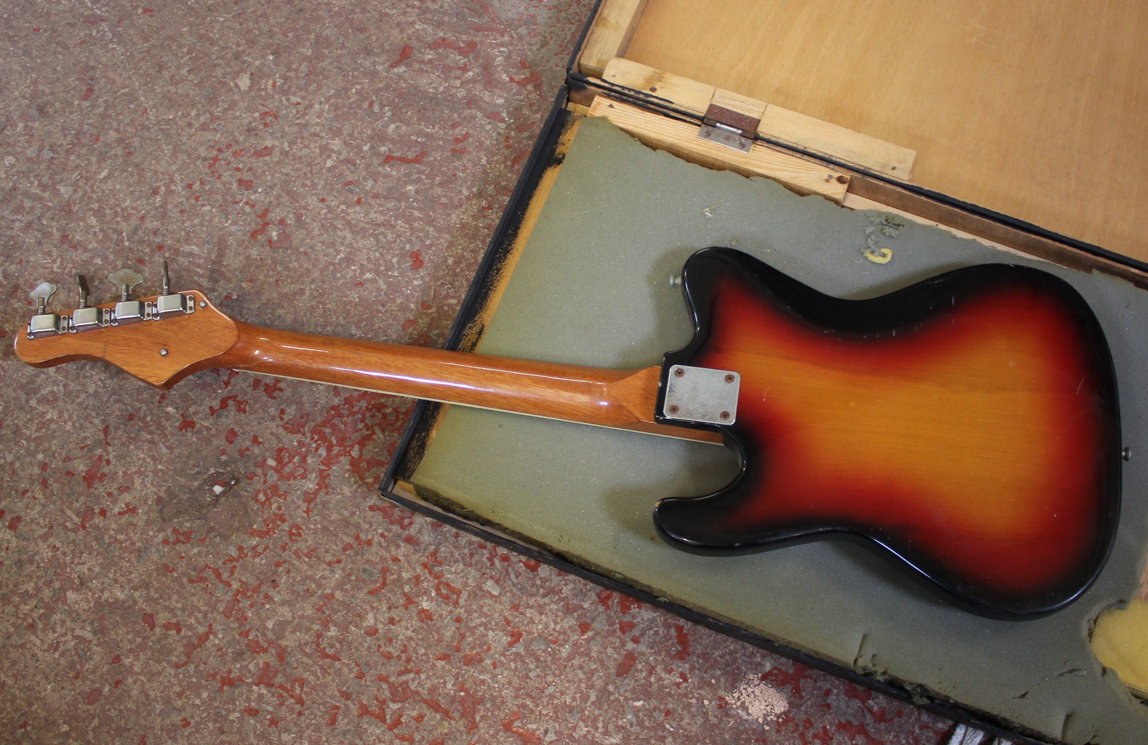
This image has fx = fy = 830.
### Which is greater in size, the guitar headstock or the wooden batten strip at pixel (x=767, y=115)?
the wooden batten strip

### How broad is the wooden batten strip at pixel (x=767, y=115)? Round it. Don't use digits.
three centimetres

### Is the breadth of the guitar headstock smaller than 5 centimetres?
no

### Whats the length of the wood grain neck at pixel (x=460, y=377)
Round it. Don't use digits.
forty-eight centimetres

